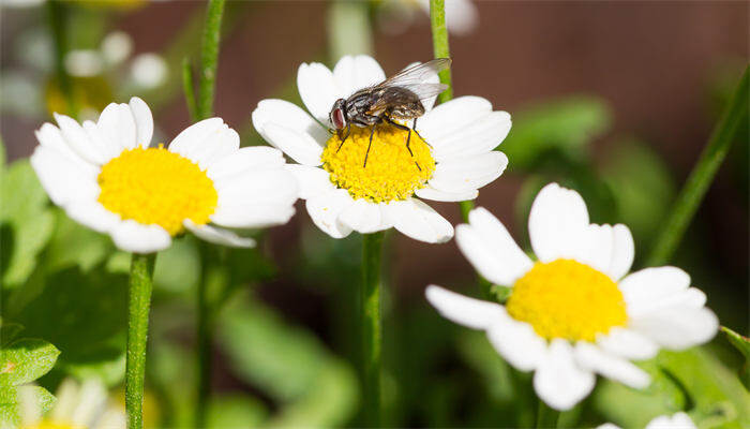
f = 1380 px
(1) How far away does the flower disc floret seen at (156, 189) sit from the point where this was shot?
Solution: about 8.8cm
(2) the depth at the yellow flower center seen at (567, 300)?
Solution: about 8.7cm
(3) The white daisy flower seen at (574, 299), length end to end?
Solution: about 1.7cm
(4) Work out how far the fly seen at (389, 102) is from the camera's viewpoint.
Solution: about 10.1cm
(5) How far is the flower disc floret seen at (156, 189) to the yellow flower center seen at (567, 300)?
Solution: about 2.7cm
